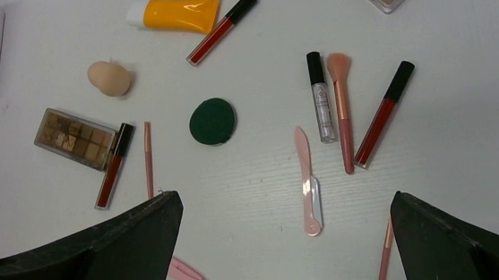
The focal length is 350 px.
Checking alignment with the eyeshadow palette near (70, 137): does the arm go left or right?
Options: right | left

left

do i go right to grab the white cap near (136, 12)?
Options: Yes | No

No

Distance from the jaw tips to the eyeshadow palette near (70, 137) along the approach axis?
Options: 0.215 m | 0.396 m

0.215 m

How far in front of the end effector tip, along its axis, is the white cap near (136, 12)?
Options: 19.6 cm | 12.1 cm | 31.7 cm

31.7 cm

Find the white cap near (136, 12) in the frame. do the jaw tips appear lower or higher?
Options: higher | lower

lower

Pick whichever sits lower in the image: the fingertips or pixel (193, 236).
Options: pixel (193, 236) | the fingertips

pixel (193, 236)

